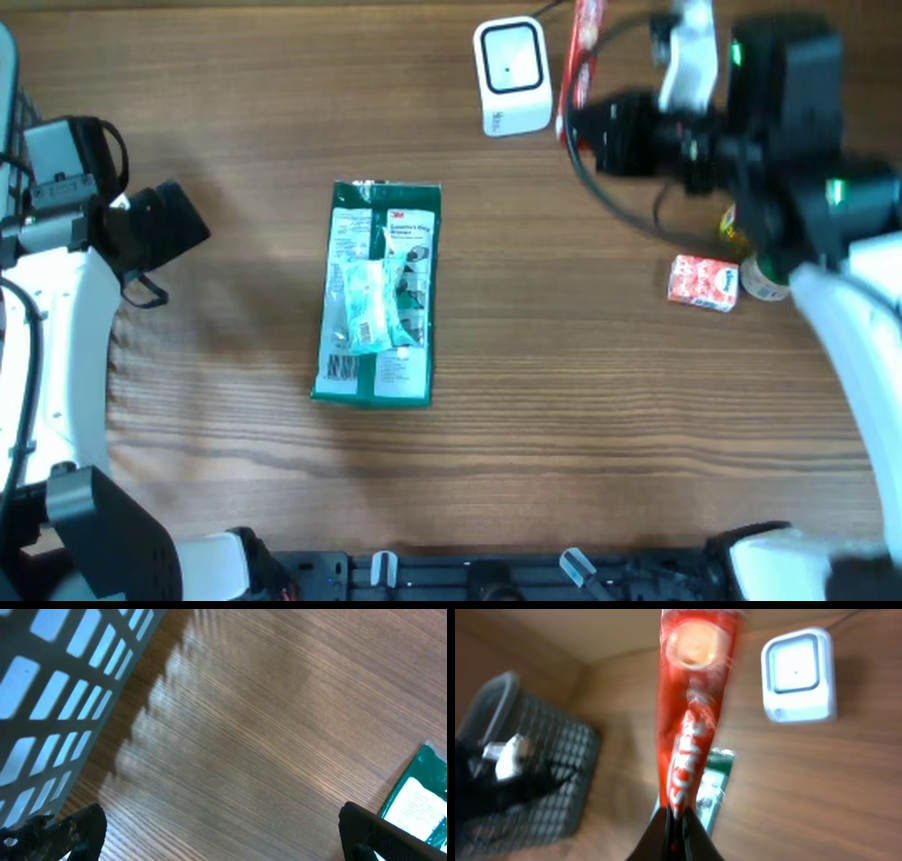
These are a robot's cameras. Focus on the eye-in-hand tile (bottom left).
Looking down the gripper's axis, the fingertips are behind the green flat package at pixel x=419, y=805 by 11.0 centimetres.
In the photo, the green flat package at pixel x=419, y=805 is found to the right of the gripper.
